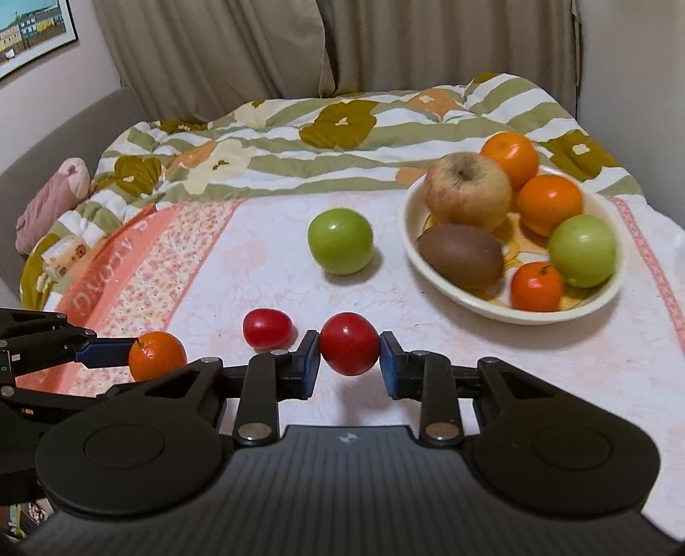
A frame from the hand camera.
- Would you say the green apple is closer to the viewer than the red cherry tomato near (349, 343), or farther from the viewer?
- farther
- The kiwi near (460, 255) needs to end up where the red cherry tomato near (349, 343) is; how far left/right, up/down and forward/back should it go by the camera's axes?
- 7.5 cm to the left, then 3.7 cm down, then 7.8 cm back
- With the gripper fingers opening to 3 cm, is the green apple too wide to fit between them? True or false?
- true
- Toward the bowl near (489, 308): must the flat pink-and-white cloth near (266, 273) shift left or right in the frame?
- right
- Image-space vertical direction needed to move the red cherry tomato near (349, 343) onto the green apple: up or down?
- up
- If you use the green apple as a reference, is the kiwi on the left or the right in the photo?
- right
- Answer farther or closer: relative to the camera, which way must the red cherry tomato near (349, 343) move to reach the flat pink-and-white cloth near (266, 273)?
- farther
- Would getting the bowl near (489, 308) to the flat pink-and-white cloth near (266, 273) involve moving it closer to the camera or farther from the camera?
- farther
